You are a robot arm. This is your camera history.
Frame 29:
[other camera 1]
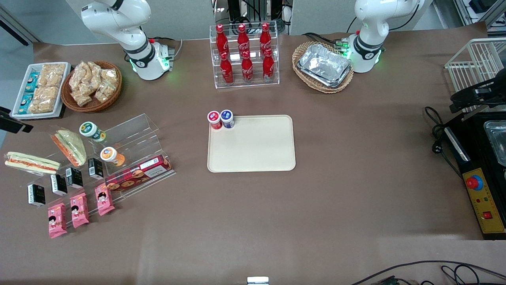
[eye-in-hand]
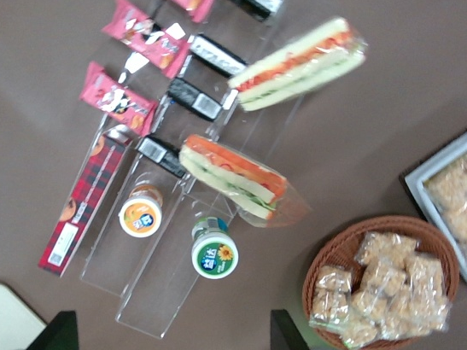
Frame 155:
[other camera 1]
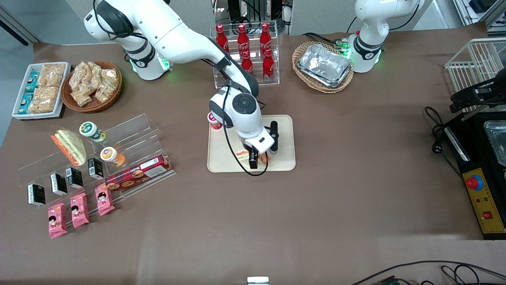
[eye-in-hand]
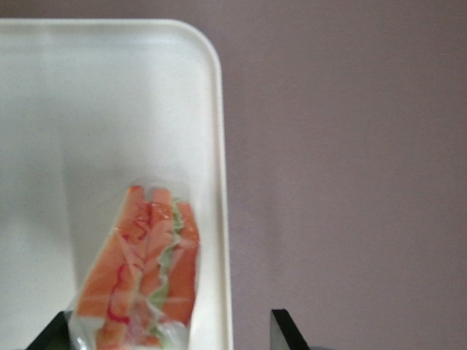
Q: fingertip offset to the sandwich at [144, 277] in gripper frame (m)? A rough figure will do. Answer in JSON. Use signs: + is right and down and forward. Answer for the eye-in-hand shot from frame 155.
{"right_m": -0.01, "down_m": -0.02, "forward_m": -0.01}

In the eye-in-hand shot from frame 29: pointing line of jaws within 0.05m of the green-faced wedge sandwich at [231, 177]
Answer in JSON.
{"value": false}

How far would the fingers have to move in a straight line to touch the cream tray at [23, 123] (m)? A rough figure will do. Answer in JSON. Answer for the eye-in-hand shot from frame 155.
{"value_m": 0.16}

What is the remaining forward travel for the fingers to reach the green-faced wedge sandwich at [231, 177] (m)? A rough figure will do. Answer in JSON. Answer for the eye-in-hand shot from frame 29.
{"value_m": 0.23}

